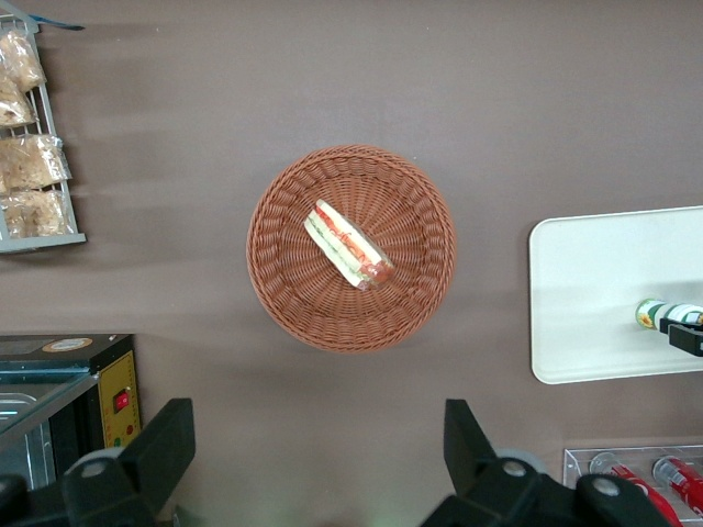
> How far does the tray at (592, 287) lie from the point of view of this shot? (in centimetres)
63.3 centimetres.
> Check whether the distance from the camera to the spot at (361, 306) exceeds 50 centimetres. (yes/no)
Yes.
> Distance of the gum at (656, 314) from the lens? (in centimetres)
60.9 centimetres.
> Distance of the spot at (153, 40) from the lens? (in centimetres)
57.3 centimetres.
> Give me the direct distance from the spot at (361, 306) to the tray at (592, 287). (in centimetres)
34.6 centimetres.
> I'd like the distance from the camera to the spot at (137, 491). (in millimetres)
103 millimetres.
